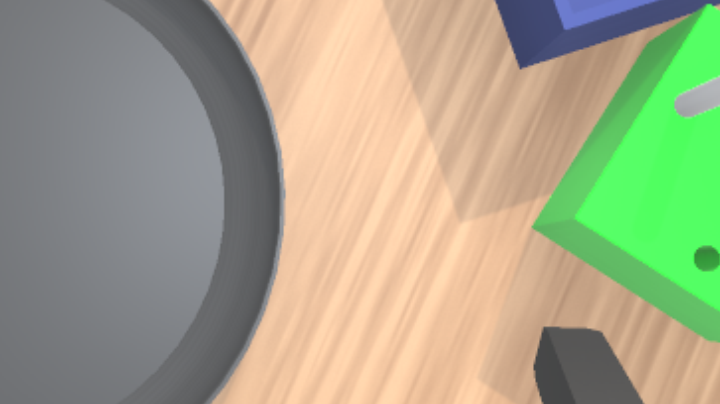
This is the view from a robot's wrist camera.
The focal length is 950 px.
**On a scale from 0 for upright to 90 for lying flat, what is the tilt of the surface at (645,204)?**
Approximately 90°.

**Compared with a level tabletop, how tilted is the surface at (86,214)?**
Approximately 0°.

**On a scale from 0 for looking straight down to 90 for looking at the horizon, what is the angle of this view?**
Approximately 7°.

